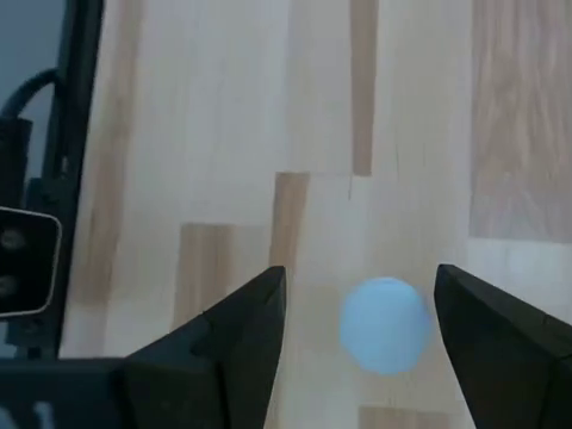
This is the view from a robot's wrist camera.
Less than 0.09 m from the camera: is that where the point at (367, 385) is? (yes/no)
no
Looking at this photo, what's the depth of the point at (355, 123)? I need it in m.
The point at (355, 123) lies at roughly 0.176 m from the camera.
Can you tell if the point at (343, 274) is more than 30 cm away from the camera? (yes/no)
no
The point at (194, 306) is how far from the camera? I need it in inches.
In this image, the depth of the point at (194, 306) is roughly 7.1 in.
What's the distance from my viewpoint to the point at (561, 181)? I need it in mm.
In camera coordinates, the point at (561, 181) has a depth of 154 mm.
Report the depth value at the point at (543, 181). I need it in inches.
The point at (543, 181) lies at roughly 6.1 in from the camera.
